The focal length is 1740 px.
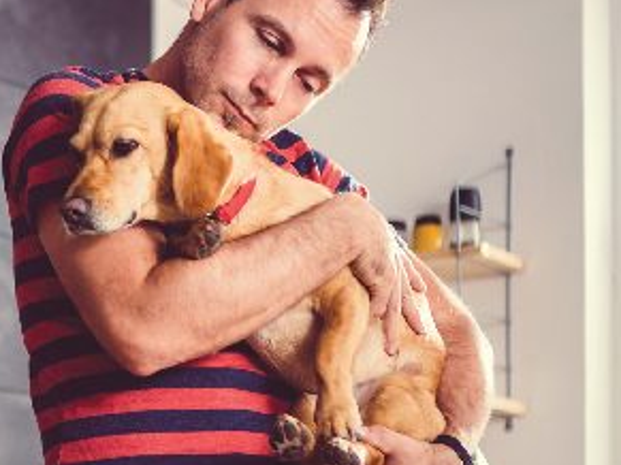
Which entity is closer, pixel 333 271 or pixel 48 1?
pixel 333 271

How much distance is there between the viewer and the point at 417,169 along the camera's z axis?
12.7 feet

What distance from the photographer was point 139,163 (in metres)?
1.33

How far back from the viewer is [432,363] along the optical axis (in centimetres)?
157

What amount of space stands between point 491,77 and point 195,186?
2.55 metres

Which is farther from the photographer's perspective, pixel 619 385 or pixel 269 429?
pixel 619 385

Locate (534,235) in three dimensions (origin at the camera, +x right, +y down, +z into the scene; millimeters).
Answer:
(471, 7, 3714)

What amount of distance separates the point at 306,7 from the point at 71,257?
364mm

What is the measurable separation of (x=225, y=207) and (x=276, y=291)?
0.38 feet

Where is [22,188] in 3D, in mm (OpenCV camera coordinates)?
(-233, -36, 1398)

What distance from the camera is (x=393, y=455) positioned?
1.42 meters

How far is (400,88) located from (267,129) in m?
2.44

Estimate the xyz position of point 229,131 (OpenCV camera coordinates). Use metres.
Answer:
(-0.07, -0.09, 1.47)

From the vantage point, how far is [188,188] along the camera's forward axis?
134 cm

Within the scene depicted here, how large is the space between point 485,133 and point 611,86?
289 mm

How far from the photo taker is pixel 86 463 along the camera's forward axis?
132cm

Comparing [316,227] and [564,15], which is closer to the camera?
[316,227]

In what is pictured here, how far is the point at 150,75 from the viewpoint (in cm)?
156

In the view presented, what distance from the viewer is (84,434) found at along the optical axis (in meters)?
1.32

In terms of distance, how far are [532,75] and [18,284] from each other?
8.15 feet

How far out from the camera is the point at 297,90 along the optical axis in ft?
5.03
